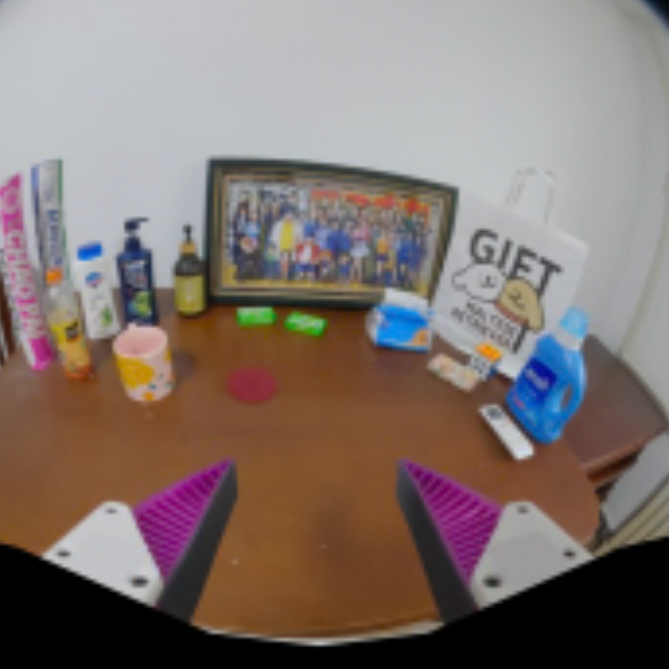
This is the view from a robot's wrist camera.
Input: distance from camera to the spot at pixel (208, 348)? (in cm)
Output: 65.7 cm.
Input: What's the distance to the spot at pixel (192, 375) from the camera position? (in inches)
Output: 22.9 in.
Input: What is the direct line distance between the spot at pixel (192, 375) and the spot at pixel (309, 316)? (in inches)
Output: 11.6 in.
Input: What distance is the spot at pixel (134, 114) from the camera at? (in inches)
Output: 23.0 in.
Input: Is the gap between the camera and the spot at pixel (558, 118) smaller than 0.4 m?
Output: No.
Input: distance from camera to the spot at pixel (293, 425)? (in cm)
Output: 51.5 cm.
